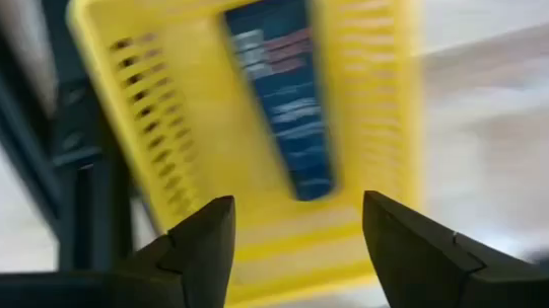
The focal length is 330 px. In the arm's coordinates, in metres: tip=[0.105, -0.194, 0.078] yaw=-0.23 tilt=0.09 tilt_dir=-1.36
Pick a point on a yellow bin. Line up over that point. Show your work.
Yellow bin: pixel (244, 110)
Where the gripper would land: (281, 129)
Error right in the picture ≈ -0.020 m
Error up in the picture ≈ 0.005 m
Picture right, in the arm's axes = (cos(yaw), sin(yaw)) = (cos(-0.23), sin(-0.23)) = (0.974, -0.228)
Picture up, in the arm's axes = (-sin(yaw), cos(yaw)) = (0.228, 0.974)
Move = error right * picture right + error up * picture up = -0.020 * (0.974, -0.228) + 0.005 * (0.228, 0.974) = (-0.018, 0.009) m
New position = tip + move = (0.105, -0.194) + (-0.018, 0.009) = (0.087, -0.185) m
Distance to move = sqrt((-0.018)^2 + 0.009^2) = 0.02012 m
Already lined up (within 0.02 m)? 0.02012 >= 0.02, so no
